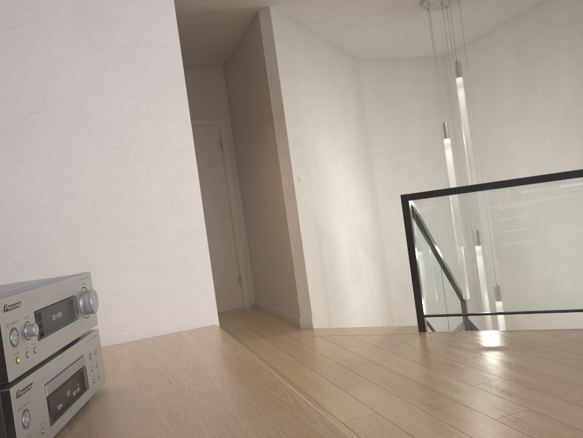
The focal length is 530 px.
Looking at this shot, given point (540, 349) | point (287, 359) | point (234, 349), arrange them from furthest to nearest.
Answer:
1. point (287, 359)
2. point (540, 349)
3. point (234, 349)

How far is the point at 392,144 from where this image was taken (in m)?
6.52

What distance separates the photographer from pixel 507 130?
5.93 metres

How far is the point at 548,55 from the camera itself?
5.27 m

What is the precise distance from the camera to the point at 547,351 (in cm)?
302

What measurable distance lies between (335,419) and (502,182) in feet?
6.52

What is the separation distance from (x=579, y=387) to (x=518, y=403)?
13.1 inches

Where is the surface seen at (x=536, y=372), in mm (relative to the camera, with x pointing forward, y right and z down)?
(2703, 1248, 783)

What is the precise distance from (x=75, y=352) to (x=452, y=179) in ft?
14.4

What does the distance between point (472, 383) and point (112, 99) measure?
2.28 m

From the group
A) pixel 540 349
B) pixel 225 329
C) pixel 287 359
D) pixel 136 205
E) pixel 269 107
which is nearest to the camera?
pixel 136 205

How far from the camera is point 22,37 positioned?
107 cm

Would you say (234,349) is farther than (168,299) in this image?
No

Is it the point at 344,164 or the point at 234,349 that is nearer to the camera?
the point at 234,349

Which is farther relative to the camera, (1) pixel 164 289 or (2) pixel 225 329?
(2) pixel 225 329

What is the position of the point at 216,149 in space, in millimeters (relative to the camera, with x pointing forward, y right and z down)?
(5822, -824, -765)

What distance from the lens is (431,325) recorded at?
409cm

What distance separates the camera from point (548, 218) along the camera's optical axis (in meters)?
3.43

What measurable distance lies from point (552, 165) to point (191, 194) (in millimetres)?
5144

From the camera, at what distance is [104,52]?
3.66 feet

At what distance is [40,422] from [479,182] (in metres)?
6.49

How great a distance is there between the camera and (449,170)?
471 cm

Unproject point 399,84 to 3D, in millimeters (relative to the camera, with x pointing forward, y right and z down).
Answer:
(6583, 1342, -1668)
